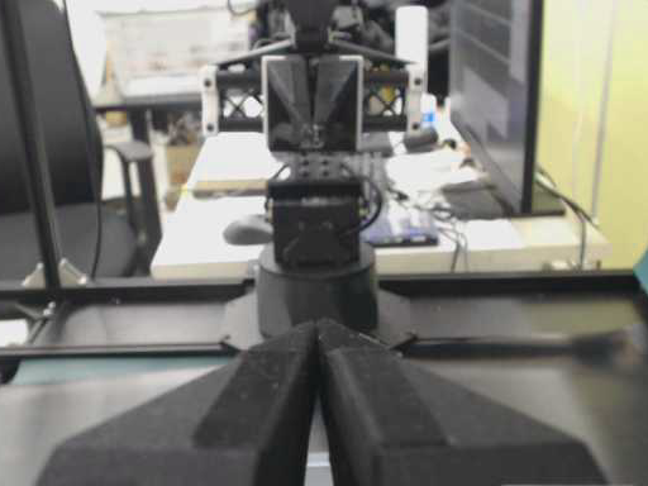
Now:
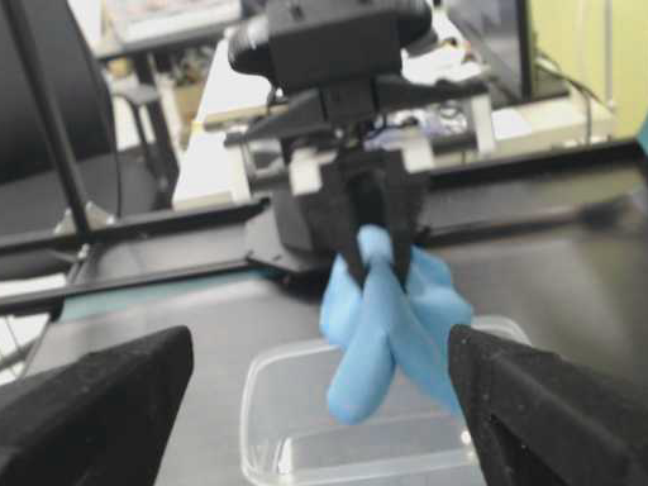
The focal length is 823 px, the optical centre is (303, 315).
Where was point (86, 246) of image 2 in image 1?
[53, 303]
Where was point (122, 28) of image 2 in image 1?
[123, 81]
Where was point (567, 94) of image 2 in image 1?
[563, 213]
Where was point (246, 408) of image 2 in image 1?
out of view
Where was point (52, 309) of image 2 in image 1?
[6, 369]
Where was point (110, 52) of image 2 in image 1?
[108, 103]
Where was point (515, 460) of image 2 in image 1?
on the gripper
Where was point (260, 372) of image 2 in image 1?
hidden
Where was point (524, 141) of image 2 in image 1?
[516, 254]
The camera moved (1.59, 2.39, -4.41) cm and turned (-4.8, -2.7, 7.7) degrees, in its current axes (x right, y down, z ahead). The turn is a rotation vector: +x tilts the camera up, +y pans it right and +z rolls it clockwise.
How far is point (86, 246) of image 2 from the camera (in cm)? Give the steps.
Match in image 1: (53, 303)
Lens distortion: small
Without the rotation = (53, 303) rotated by (4.8, 2.7, -7.7) degrees = (90, 265)
Shift in y = 265 − 246 = 19 px
Pixels from centre = 265 − 315 = -50 px
Depth = (focal length × move down − pixels from centre × move ahead) ÷ shift = (823 × 2.39 − (-50) × (-4.41)) ÷ 19 = (1966.97 − 220.5) ÷ 19 = 1746.47 ÷ 19 = 91.9 cm
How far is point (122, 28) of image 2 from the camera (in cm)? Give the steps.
Match in image 1: (123, 81)
Lens distortion: small
Without the rotation = (123, 81) rotated by (4.8, 2.7, -7.7) degrees = (124, 32)
Shift in y = 32 − 28 = 4 px, too small to triangulate
Depth ≈ 207.4 cm
